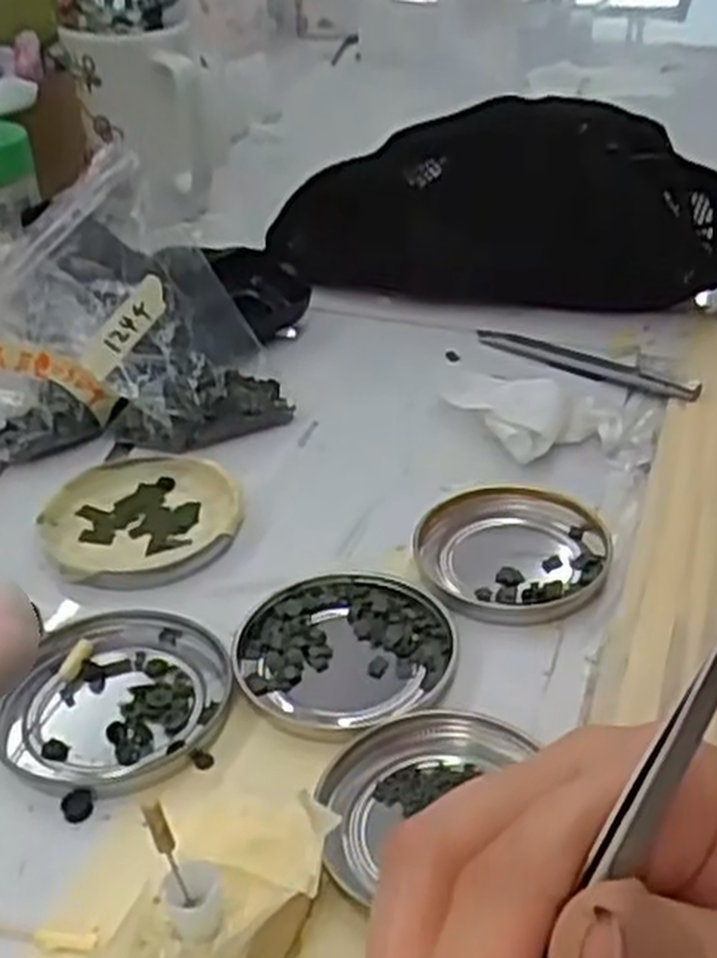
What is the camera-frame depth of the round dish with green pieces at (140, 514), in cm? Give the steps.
Opposite edges: (38, 540), (244, 503)
Physical span across the line of sight ≈ 8.9 cm
Apparent span = √((244 - 38)² + (540 - 503)²) = 209 px
Focal length ≈ 1030 px
Distance = focal length × physical span / apparent span = 1030 × 8.9 / 209 = 43.9 cm
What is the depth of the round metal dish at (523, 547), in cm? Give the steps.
Opposite edges: (412, 555), (611, 555)
Physical span across the line of sight ≈ 8.2 cm
Apparent span = 611 - 412 = 199 px
Distance = focal length × physical span / apparent span = 1030 × 8.2 / 199 = 42.4 cm
